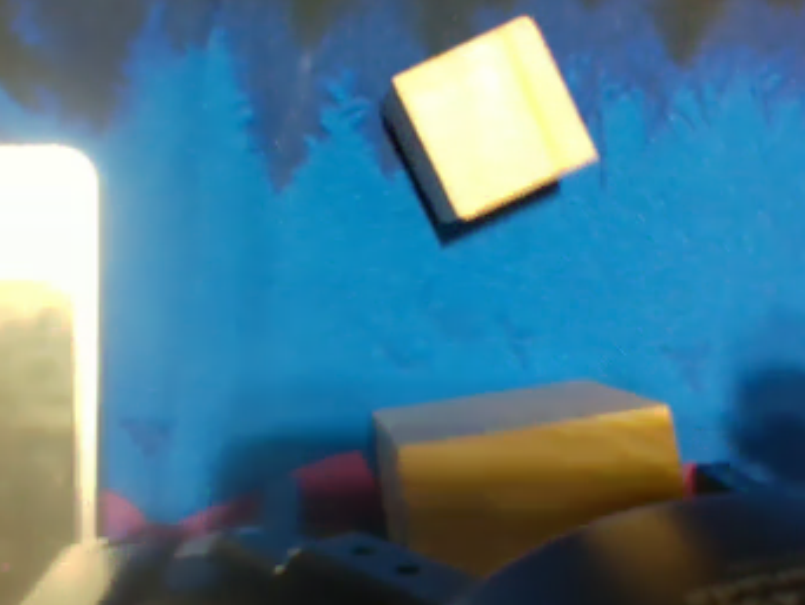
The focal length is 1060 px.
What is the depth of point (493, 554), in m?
0.180
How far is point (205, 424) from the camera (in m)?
0.229
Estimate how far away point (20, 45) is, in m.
0.230
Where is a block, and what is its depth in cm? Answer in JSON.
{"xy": [481, 114], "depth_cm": 20.3}
